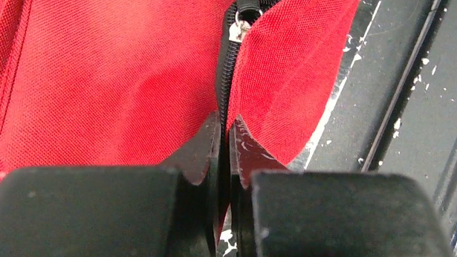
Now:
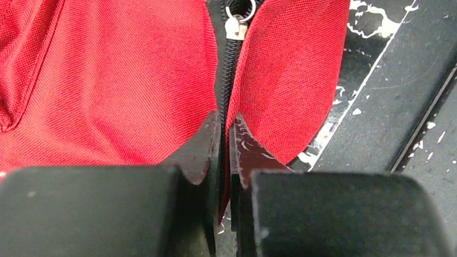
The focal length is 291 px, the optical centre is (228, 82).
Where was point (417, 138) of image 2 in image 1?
[415, 74]
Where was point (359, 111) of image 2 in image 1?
[359, 57]
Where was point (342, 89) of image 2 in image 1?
[350, 37]
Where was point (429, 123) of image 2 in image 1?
[423, 59]
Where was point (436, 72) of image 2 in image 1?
[417, 16]
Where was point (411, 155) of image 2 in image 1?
[412, 88]
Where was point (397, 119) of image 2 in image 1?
[391, 60]
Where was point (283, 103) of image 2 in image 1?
[323, 52]
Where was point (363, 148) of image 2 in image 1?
[367, 88]
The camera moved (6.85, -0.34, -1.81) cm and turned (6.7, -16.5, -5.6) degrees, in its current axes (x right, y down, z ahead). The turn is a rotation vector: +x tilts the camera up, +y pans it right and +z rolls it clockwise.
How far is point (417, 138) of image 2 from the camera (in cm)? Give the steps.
Same point in image 1: (415, 74)
Lens distortion: small
Without the rotation = (415, 74) rotated by (-6.7, 16.5, 5.6) degrees = (566, 140)
Shift in x = 566 - 417 = 149 px
Pixels from centre = 566 - 228 = 338 px
Depth = (focal length · move right - pixels from centre · move ahead) / shift = (291 · 6.85 - 338 · (-1.81)) / 149 = (1993.35 - (-611.78)) / 149 = 2605.13 / 149 = 17.5 cm
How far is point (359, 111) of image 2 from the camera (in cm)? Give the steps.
Same point in image 1: (359, 57)
Lens distortion: small
Without the rotation = (359, 57) rotated by (-6.7, 16.5, 5.6) degrees = (479, 110)
Shift in x = 479 - 359 = 120 px
Pixels from centre = 479 - 228 = 251 px
Depth = (focal length · move right - pixels from centre · move ahead) / shift = (291 · 6.85 - 251 · (-1.81)) / 120 = (1993.35 - (-454.31)) / 120 = 2447.66 / 120 = 20.4 cm
